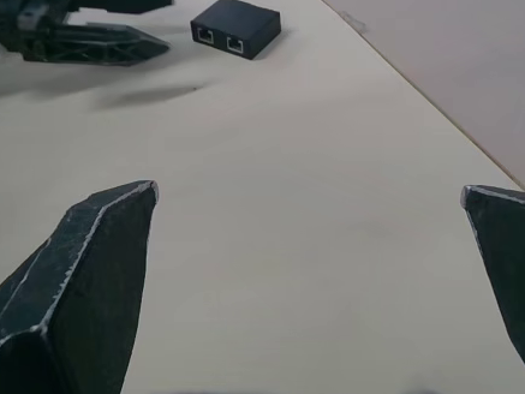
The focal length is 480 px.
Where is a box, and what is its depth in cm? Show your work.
Location: (236, 27)
Opposite edges: (199, 14), (274, 39)
Span in pixels = √((274 − 199)² + (39 − 14)²) = 79 px
Real span ≈ 6.0 cm
Depth = focal length × real span ÷ span in pixels = 480 × 6.0 ÷ 79 = 36.5 cm
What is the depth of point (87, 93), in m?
0.318
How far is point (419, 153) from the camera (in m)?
0.277
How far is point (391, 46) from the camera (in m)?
0.356
